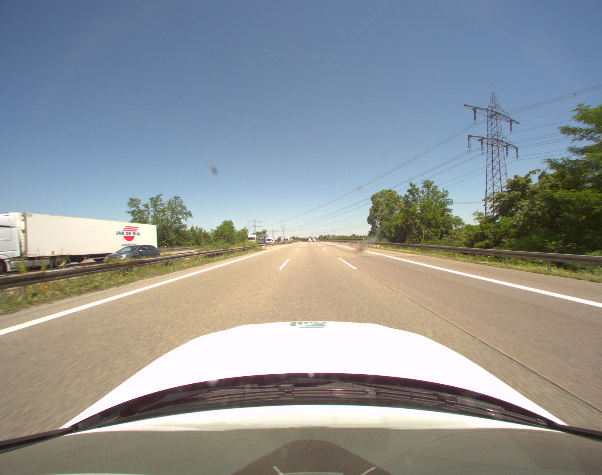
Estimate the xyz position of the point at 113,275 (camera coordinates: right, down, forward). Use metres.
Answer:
(-7.57, 1.53, 8.90)

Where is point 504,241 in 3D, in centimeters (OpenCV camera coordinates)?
(1420, 39, 1606)

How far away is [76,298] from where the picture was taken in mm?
6388

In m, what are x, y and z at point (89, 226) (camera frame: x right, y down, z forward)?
(-19.22, -0.83, 20.10)

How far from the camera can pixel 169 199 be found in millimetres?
55994

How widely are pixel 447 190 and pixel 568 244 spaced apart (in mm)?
21915

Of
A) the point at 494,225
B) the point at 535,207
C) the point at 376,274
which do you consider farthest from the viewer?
the point at 494,225

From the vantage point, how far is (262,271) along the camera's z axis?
35.0ft

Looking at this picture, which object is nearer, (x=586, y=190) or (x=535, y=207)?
(x=586, y=190)

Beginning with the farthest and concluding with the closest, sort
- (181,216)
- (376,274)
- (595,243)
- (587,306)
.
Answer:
(181,216), (595,243), (376,274), (587,306)

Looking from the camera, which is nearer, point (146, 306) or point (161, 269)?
point (146, 306)

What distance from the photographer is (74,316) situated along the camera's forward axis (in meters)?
4.78

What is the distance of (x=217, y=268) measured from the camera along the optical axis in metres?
12.4

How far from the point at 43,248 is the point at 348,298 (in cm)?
2297

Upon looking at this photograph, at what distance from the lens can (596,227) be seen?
39.1ft

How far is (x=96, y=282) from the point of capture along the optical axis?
7397 mm

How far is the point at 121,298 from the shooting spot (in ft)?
20.2

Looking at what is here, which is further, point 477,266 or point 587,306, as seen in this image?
point 477,266

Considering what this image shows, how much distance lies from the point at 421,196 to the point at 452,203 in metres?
4.02

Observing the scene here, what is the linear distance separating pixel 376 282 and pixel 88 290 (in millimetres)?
9303

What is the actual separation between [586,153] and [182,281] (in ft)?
66.1

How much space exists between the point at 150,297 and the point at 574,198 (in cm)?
1814

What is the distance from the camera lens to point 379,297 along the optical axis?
581 centimetres
